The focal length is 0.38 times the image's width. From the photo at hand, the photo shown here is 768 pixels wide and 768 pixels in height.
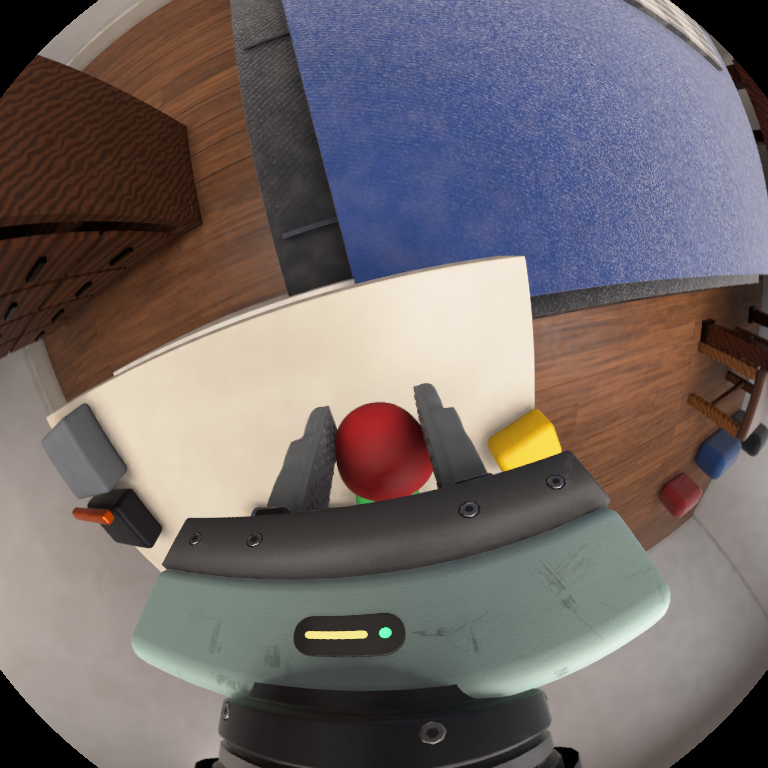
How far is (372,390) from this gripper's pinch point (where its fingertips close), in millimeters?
87

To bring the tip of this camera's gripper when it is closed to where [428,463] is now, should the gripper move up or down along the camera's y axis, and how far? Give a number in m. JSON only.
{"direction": "down", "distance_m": 0.022}

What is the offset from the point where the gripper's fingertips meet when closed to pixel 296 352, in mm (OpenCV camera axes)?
(-65, -40, 70)

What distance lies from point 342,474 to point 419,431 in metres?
0.042

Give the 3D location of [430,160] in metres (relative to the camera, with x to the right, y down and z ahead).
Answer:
(0.060, -0.286, 0.289)

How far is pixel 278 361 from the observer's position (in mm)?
224

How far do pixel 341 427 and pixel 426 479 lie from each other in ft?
0.156

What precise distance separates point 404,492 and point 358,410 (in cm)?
4.4

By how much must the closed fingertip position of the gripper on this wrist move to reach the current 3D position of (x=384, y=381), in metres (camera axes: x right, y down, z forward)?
(0.005, -0.017, 0.083)

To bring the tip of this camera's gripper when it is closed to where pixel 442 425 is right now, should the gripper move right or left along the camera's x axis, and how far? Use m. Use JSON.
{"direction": "right", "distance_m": 0.027}

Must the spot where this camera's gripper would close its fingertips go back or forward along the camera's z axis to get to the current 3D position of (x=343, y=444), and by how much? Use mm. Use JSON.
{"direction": "back", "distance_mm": 23}

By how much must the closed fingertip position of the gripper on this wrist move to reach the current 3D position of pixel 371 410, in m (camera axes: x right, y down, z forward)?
(-0.001, -0.002, -0.018)

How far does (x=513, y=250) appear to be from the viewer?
1.112 ft

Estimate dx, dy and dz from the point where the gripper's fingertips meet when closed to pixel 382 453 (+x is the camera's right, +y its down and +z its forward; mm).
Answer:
(4, 15, -29)

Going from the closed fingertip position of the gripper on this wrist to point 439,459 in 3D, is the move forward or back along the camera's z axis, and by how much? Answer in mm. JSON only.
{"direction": "back", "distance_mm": 61}

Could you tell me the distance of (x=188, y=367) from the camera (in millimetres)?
222

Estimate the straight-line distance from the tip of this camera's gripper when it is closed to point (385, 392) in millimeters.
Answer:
88

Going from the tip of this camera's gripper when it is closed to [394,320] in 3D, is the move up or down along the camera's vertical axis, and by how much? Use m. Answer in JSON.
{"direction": "up", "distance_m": 0.063}

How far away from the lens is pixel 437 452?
9.5 centimetres

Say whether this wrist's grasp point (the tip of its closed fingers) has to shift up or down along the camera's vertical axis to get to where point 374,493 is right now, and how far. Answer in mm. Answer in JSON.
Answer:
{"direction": "down", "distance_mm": 34}
